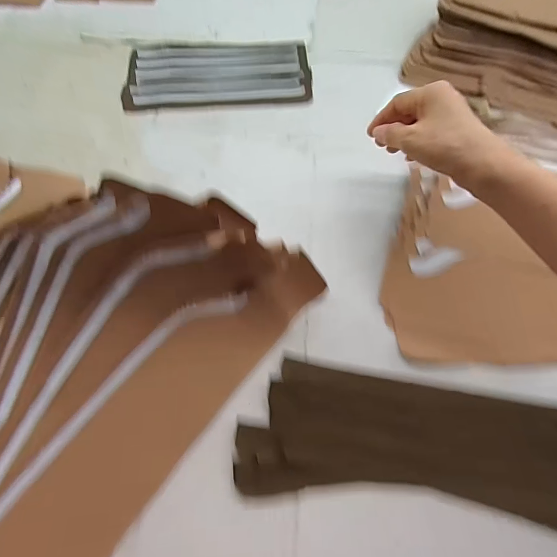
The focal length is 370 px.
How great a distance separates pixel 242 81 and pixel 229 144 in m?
0.129

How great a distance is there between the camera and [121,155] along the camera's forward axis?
0.464m

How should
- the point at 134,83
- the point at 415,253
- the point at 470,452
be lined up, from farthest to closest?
the point at 134,83
the point at 415,253
the point at 470,452

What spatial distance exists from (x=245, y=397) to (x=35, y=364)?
164mm

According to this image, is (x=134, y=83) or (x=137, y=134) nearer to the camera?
(x=137, y=134)

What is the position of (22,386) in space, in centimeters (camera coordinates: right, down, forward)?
(-18.9, 7.9, 26.9)

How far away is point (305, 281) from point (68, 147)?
0.383 m

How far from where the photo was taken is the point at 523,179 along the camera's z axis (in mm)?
249

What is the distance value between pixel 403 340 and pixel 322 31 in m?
0.492

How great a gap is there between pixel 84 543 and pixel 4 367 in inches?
7.59

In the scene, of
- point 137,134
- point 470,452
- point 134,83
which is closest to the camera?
point 470,452

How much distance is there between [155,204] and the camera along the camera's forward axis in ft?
0.862

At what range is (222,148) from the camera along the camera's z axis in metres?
0.467

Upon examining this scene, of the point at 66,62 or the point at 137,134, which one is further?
the point at 66,62

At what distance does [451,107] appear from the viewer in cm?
28.3

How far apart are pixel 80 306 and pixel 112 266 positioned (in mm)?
40

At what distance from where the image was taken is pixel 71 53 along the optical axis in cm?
56.9

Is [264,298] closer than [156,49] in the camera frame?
Yes

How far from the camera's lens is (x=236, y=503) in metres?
0.286

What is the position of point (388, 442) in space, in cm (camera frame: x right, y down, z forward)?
(9.6, 14.4, 32.1)

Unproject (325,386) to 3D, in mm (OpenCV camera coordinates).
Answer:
(44, 100, 339)

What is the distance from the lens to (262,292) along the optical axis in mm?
334

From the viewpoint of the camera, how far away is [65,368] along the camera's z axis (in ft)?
0.902
